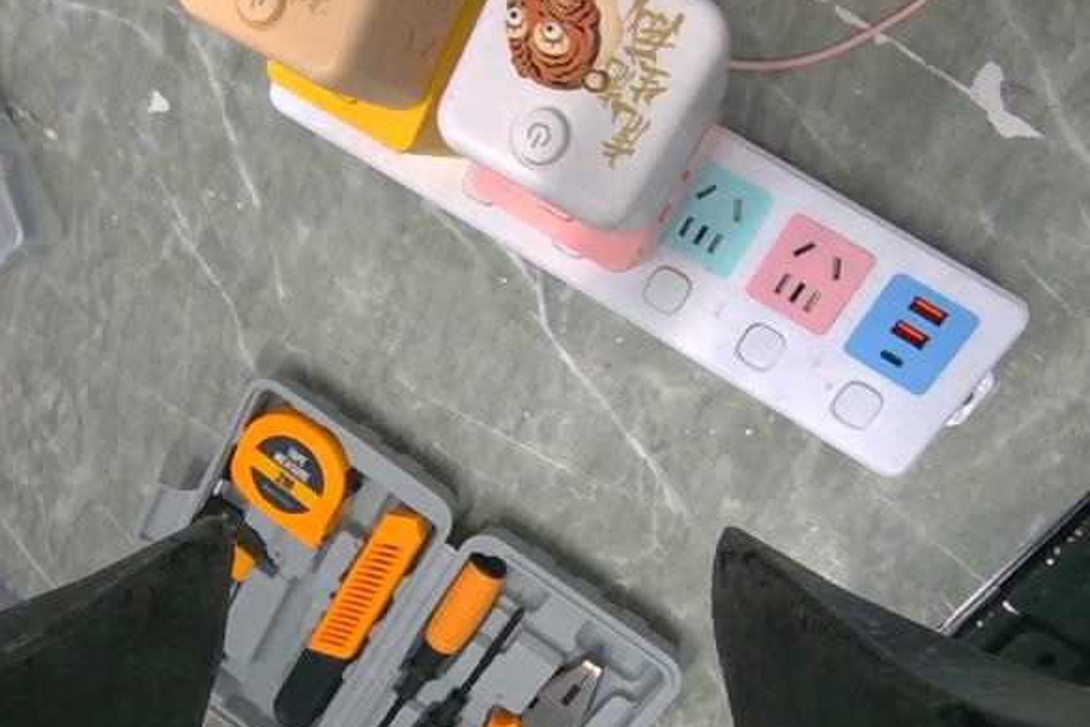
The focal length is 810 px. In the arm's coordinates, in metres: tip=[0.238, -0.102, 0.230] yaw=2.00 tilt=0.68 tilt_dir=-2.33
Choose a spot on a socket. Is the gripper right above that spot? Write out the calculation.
Socket: pixel (817, 266)
Where the gripper would land: (640, 360)
Gap right in the picture ≈ 0.067 m
Gap up in the picture ≈ 0.044 m
Picture right, in the arm's axes = (cos(yaw), sin(yaw)) = (cos(2.00), sin(2.00)) = (-0.416, 0.909)
Picture up, in the arm's axes = (-sin(yaw), cos(yaw)) = (-0.909, -0.416)
Move = gap right × picture right + gap up × picture up = 0.067 × (-0.416, 0.909) + 0.044 × (-0.909, -0.416) = (-0.068, 0.043) m
New position = tip + move = (0.238, -0.102) + (-0.068, 0.043) = (0.170, -0.059) m
Distance to move = √((-0.068)² + 0.043²) = 0.080 m
Lined up (within 0.02 m)? 0.080 ≥ 0.02, so no
